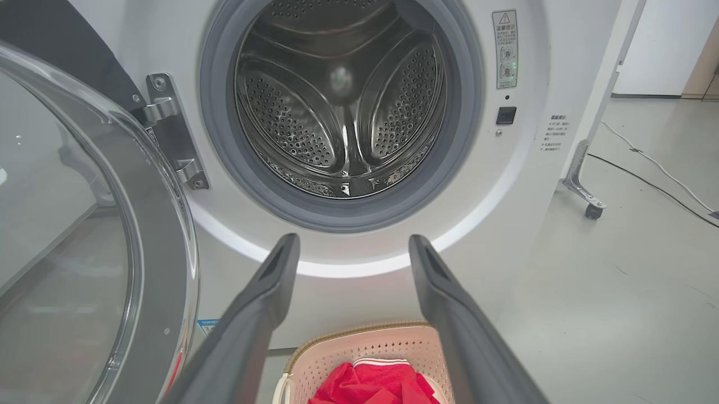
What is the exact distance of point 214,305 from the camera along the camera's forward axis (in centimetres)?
44.5

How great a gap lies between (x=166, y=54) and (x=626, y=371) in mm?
875

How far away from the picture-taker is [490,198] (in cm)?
37.6

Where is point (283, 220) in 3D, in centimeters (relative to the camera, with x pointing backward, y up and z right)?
(-39.3, -3.2, -10.7)

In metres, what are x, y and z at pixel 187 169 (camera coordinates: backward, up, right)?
(-0.314, 0.033, -0.197)

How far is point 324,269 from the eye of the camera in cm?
42.5

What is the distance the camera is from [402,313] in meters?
0.483

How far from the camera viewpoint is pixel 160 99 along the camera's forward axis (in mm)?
283

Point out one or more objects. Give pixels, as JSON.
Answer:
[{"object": "door", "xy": [85, 235]}]

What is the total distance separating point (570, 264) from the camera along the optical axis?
739mm

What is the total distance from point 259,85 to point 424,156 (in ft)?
1.408

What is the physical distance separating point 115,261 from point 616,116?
9.162ft

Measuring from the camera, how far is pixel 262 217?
38.5 centimetres

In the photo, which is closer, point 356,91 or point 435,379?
point 435,379

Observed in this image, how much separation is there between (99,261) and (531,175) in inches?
17.76

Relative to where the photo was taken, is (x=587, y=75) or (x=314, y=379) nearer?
(x=587, y=75)

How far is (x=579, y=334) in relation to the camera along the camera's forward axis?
0.563 metres

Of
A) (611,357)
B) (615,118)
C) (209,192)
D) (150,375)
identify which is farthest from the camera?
(615,118)
